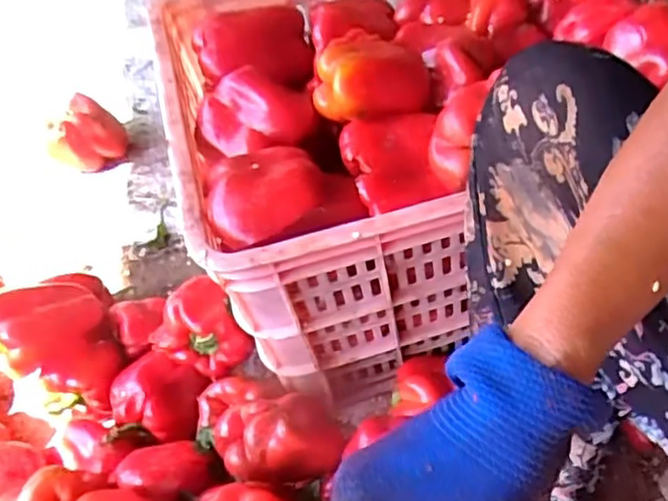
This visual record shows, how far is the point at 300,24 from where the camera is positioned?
0.715 meters

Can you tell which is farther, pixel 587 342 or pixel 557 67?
pixel 557 67

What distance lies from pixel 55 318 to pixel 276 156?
309 millimetres

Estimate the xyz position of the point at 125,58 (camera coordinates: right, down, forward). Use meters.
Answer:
(-0.311, -0.290, 1.129)

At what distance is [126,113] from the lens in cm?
107.1

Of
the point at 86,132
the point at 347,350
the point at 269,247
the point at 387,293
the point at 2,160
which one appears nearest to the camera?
the point at 269,247

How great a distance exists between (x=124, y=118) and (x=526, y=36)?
638 millimetres

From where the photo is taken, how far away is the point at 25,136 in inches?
40.70

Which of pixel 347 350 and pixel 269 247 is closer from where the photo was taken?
pixel 269 247

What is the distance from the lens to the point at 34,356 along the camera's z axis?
69.1cm

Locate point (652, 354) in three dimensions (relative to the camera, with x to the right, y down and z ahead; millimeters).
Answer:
(168, 54, 330)

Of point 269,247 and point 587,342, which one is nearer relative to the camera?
point 587,342

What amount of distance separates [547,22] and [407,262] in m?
0.311

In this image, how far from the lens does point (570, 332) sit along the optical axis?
245 mm

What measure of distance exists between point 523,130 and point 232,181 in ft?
0.814

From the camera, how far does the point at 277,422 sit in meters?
0.576

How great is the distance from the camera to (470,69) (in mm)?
607

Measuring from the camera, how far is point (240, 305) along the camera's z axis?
56.3 centimetres

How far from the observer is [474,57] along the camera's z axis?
633 mm

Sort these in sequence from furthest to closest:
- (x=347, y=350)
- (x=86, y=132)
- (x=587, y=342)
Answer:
(x=86, y=132) > (x=347, y=350) > (x=587, y=342)

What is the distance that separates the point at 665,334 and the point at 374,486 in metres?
0.176

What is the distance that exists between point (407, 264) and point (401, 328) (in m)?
0.102

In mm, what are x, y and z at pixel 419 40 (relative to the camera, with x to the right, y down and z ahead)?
(85, -201, 662)
